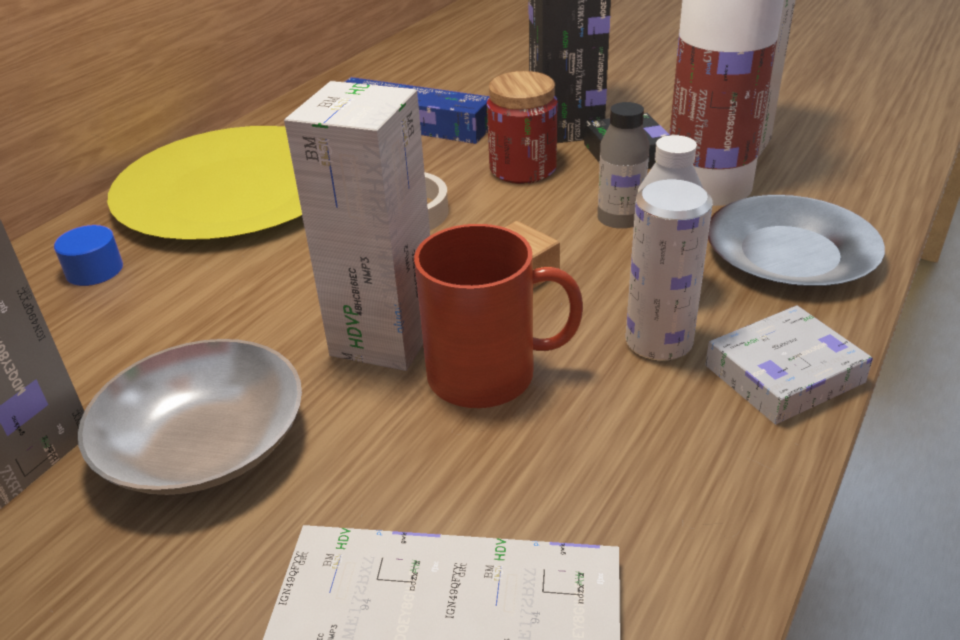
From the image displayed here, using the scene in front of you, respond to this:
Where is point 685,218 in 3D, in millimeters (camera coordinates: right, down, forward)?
(140, -69, 587)

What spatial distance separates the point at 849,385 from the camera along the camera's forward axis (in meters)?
0.63

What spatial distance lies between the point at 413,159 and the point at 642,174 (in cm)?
27.2

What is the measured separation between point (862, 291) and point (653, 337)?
0.694ft

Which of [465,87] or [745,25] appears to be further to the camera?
[465,87]

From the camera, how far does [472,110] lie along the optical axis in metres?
0.97

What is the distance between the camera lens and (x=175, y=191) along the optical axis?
91.8cm

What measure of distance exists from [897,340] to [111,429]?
1.54m

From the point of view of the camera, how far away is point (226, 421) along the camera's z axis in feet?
2.07

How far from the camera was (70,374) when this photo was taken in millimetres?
687

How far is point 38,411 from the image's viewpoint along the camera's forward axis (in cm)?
58.4

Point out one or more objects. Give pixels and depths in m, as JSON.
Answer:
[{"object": "box", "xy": [363, 216], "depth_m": 0.594}, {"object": "plate", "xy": [210, 185], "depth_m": 0.925}]

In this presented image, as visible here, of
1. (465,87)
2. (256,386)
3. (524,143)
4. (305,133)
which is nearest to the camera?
(305,133)

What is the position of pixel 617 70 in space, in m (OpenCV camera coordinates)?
(0.183, -0.332, 1.145)

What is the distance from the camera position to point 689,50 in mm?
782

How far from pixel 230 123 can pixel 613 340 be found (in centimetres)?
61.4

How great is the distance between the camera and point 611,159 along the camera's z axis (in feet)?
2.59

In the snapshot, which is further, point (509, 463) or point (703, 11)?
point (703, 11)
